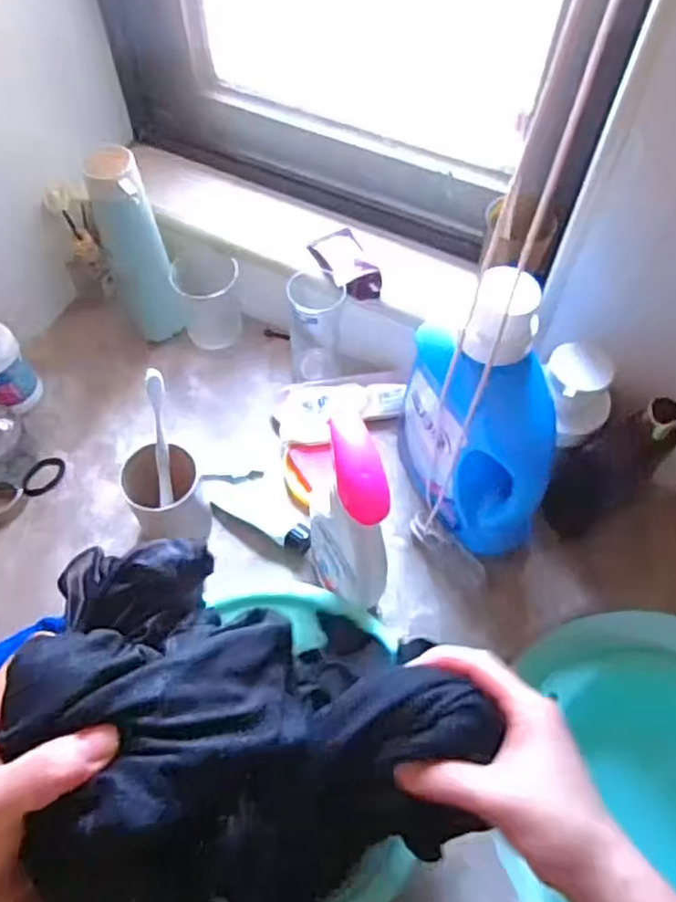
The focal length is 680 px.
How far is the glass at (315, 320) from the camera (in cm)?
75.7
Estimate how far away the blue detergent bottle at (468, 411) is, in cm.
59.9
